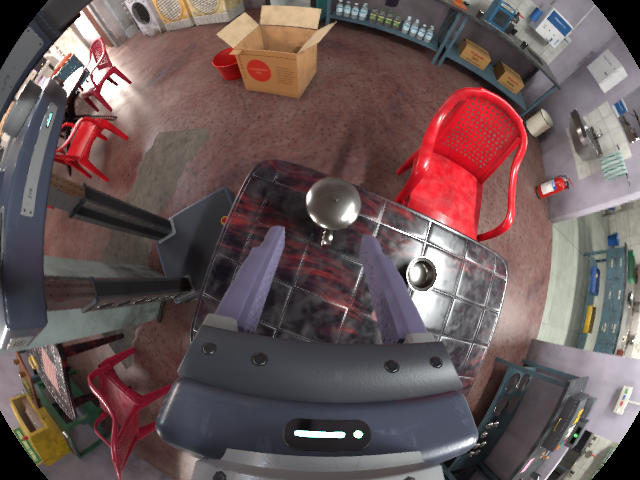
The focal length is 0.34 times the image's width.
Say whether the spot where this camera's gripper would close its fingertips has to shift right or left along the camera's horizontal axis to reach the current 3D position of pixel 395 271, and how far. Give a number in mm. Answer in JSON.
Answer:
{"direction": "right", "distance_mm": 41}

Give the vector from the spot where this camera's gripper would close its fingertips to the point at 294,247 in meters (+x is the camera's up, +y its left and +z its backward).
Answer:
(-0.021, 0.074, -0.442)

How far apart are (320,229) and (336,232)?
0.126 ft

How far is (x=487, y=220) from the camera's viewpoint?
1419mm

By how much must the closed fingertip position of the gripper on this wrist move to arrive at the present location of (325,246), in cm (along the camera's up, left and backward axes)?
(-1.3, -0.9, -27.4)

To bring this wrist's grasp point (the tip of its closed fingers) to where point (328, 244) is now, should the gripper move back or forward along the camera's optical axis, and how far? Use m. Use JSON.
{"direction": "forward", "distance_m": 0.267}

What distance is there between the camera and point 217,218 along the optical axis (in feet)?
3.531

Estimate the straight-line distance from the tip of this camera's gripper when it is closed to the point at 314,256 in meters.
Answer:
0.444

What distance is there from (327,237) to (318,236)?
0.152 meters

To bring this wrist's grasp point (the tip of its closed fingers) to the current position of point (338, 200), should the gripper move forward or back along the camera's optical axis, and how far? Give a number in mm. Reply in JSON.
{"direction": "forward", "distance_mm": 246}

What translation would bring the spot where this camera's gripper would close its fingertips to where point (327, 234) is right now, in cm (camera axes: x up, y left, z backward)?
(1.1, -1.3, -26.4)

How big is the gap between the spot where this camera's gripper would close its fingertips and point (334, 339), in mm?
500

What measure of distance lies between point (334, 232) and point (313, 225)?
0.174 feet

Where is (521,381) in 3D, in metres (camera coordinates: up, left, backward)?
(-1.246, -1.774, -1.031)

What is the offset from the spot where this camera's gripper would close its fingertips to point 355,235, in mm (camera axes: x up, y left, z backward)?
(13, -100, -454)

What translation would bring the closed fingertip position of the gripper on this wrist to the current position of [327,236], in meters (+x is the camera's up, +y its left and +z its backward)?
(0.007, -0.013, -0.263)

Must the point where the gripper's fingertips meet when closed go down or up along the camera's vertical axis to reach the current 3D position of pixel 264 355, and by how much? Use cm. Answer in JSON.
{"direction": "down", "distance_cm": 3.1}

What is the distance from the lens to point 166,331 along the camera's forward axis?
1208 mm

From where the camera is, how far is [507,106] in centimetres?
58.6

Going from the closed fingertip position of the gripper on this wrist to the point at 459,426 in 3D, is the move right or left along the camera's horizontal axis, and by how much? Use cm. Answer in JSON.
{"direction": "right", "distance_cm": 3.2}
